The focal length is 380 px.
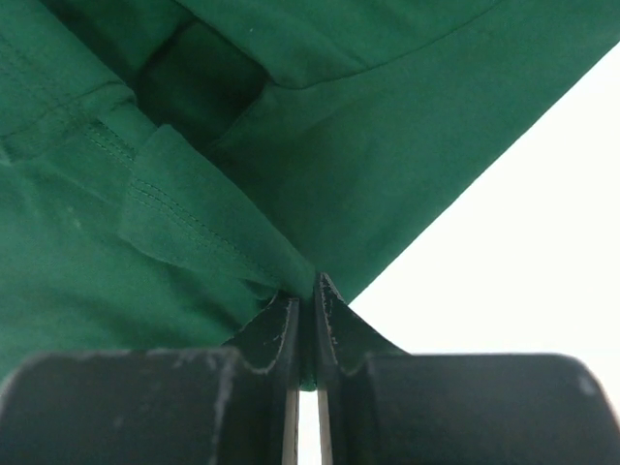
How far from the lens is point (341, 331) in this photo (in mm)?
88

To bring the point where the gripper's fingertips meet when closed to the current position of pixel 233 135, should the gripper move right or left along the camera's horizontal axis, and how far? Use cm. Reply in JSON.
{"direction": "left", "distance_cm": 3.3}

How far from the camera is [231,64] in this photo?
0.160m

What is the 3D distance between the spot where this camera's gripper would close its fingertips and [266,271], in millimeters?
18

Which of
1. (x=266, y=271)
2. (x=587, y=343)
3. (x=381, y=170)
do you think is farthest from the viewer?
(x=587, y=343)

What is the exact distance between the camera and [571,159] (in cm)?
21.5

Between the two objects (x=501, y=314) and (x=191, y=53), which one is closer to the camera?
(x=191, y=53)

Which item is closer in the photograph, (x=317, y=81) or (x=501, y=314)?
(x=317, y=81)

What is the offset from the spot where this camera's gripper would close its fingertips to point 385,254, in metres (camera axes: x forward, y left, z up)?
(0.041, -0.038, 0.009)

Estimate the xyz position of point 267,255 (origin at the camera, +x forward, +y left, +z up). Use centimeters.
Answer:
(14.3, 1.7, -0.7)

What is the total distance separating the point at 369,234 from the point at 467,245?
6.4 cm

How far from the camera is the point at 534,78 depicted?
18.2 cm

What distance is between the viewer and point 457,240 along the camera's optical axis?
8.20 inches

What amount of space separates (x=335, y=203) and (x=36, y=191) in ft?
0.409

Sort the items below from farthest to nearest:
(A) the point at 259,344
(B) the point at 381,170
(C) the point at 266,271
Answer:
(B) the point at 381,170
(C) the point at 266,271
(A) the point at 259,344

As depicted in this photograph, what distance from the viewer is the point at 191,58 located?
0.513ft

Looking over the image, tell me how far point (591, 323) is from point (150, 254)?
0.265 m

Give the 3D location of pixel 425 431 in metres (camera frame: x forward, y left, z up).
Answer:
(0.030, -0.009, -0.015)

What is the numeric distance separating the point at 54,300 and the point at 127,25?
0.382ft

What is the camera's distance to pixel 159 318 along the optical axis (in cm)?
16.5

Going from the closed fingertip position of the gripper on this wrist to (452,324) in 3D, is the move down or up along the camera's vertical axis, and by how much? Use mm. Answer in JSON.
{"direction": "down", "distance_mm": 32}

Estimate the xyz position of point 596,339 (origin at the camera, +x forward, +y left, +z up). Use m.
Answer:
(0.243, -0.185, -0.066)

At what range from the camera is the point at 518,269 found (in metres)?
0.221

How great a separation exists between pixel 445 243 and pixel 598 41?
121 mm

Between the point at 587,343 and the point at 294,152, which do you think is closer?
the point at 294,152

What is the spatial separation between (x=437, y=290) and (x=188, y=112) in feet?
0.514

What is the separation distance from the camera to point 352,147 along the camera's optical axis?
0.586 feet
